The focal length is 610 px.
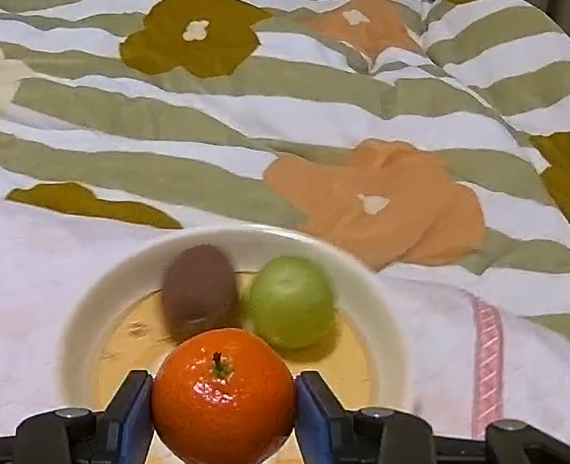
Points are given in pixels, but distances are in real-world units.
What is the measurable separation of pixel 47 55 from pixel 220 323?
2.683 feet

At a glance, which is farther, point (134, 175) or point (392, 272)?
point (134, 175)

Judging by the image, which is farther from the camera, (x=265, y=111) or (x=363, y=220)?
(x=265, y=111)

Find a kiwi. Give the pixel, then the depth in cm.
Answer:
[201, 288], 34.3 cm

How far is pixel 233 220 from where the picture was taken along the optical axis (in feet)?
2.315

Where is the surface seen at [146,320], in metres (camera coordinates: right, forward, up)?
(-0.084, 0.362, -0.054)

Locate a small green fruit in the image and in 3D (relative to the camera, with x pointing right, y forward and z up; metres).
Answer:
(290, 301), at (0.003, 0.331, -0.037)

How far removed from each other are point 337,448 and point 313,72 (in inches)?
32.31

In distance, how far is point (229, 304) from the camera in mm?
341

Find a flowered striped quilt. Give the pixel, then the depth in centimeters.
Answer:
(211, 99), 88.0 centimeters

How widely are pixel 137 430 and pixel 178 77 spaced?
86.7 cm

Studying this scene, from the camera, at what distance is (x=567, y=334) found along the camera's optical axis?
0.581 m

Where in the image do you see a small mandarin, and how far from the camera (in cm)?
[223, 399], 12.3 cm

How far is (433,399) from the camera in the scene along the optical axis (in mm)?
338

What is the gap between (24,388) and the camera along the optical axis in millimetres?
324

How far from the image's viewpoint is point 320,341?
1.173ft

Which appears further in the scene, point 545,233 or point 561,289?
point 545,233

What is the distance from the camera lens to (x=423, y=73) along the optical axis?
35.99 inches

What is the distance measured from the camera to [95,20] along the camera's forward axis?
3.446 ft

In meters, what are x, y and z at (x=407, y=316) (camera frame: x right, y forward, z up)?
(0.079, 0.385, -0.054)

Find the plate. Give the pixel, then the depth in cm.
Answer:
(89,327), 33.7 cm

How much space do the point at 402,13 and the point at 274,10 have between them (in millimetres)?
298
